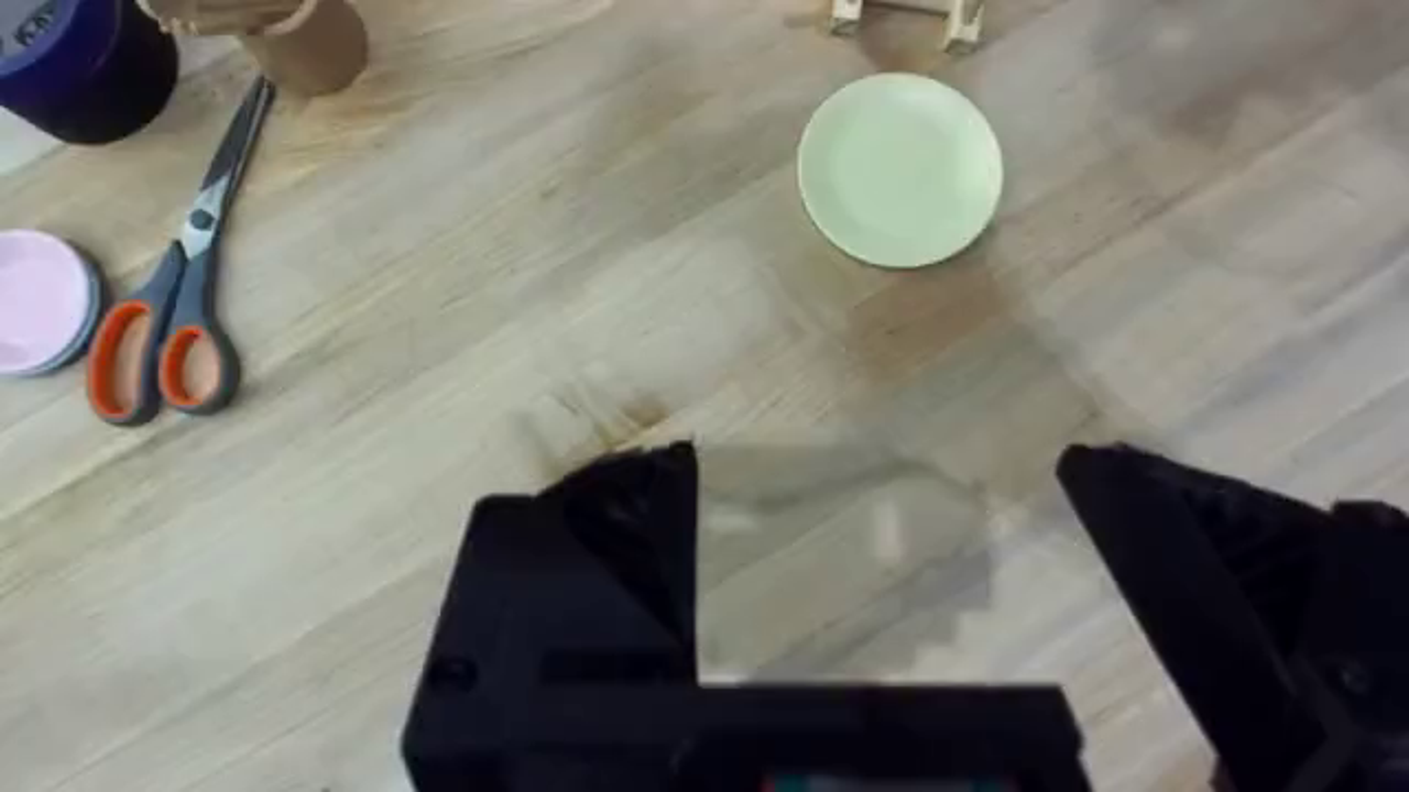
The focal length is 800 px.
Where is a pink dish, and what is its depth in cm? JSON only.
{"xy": [47, 276], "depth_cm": 44.2}
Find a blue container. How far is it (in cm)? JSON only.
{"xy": [91, 78], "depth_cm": 42.1}
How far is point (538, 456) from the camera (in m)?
0.437
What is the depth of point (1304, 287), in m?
0.447
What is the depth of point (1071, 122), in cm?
46.2
